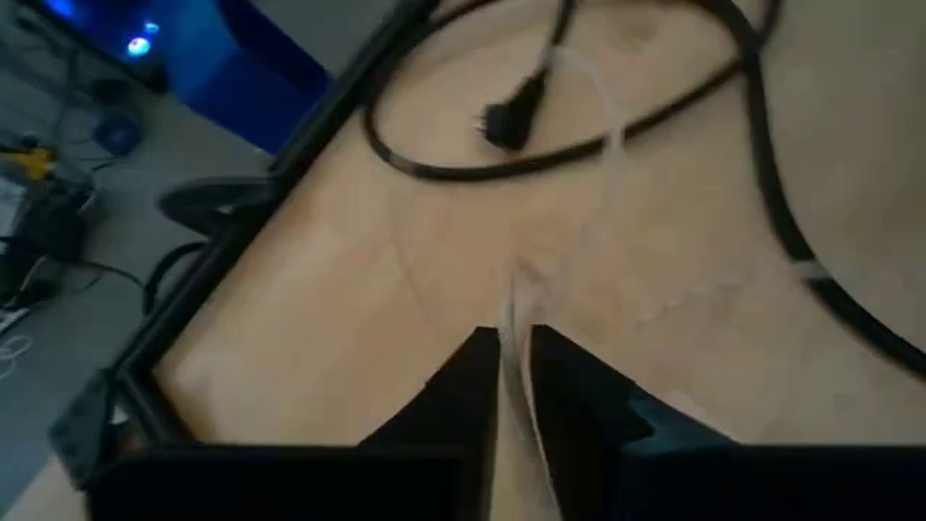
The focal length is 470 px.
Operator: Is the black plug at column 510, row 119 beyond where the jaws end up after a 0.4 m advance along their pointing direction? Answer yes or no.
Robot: No.
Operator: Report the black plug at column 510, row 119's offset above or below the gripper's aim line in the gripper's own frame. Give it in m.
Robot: 0.040 m up.
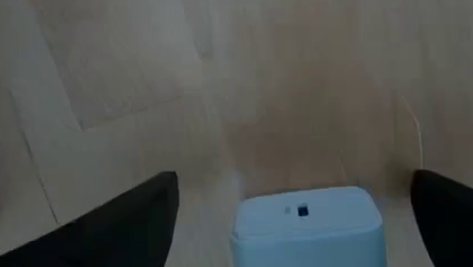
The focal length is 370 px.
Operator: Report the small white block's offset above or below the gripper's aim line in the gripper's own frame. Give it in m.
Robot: 0.002 m down.
